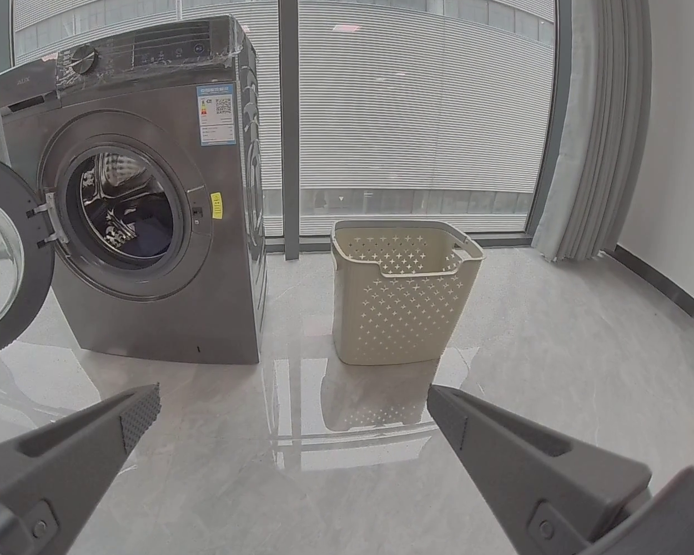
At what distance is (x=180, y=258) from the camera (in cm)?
56.4

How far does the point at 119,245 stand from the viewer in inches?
23.58

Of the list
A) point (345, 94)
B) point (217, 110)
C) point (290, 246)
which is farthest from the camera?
point (290, 246)

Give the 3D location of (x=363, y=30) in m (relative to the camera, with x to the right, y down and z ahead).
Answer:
(0.113, -0.981, 0.925)

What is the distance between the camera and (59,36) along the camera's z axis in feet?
1.96

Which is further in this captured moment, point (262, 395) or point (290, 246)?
point (290, 246)

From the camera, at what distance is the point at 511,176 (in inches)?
58.40

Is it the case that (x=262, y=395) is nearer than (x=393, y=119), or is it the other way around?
(x=262, y=395)

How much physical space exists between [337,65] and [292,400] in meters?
1.21

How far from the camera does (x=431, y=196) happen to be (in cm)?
144.8

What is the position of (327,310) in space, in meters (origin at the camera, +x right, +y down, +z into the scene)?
(-0.066, 0.118, 1.033)

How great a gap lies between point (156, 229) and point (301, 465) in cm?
67.2

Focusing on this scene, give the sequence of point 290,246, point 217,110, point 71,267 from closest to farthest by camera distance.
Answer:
point 217,110 → point 71,267 → point 290,246

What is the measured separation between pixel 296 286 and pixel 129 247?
25.44 inches

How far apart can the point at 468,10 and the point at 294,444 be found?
1.73m

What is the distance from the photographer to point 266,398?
69.8 centimetres

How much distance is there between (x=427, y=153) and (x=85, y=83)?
1.33 metres

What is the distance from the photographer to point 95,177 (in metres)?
0.49

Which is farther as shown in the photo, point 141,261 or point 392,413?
point 392,413

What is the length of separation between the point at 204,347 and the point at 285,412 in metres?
0.27

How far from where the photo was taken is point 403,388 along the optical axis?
775 millimetres

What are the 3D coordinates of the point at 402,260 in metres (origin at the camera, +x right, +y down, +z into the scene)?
(0.176, -0.054, 0.929)

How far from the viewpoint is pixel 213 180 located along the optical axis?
48.4 centimetres
